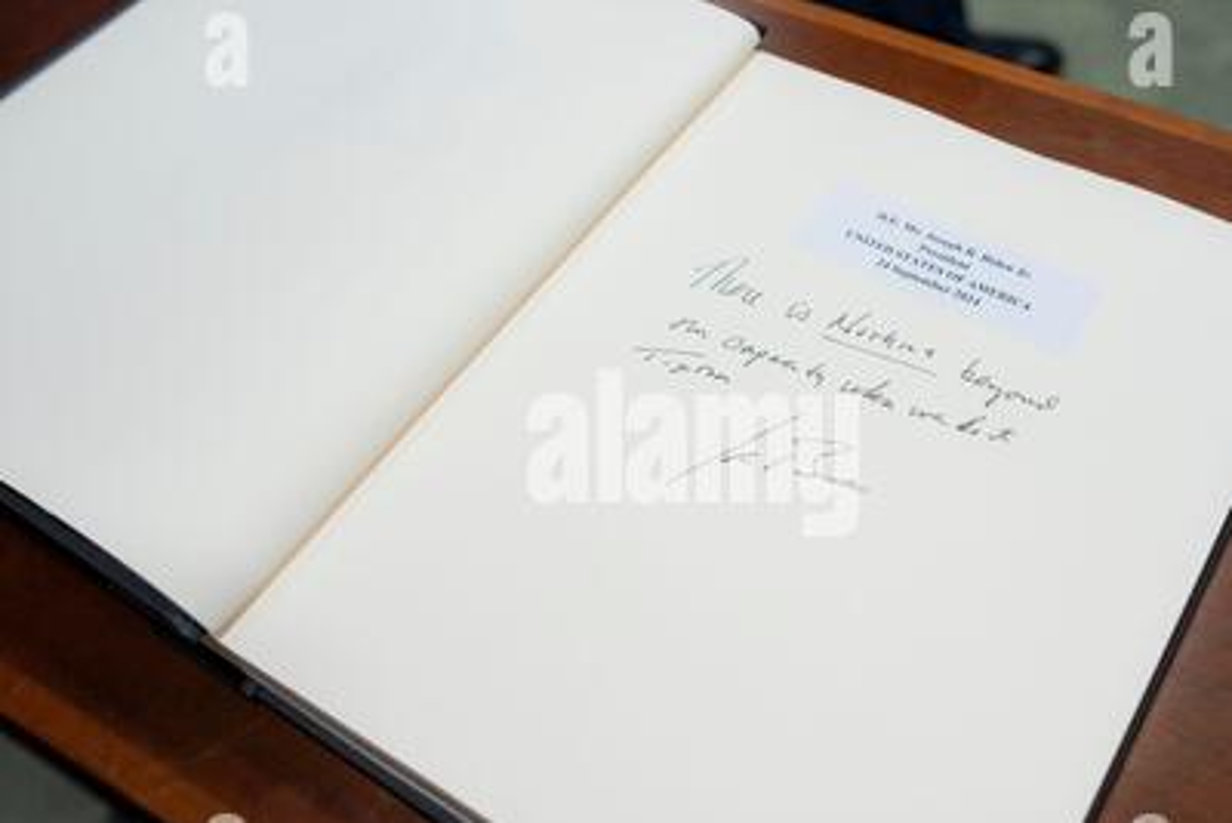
Seen from the camera, the printed label on page seen at (x=953, y=269) lies at a depth of 58.8 cm.
Measured along its longest side, the printed label on page seen at (x=953, y=269) is about 9.6 cm.
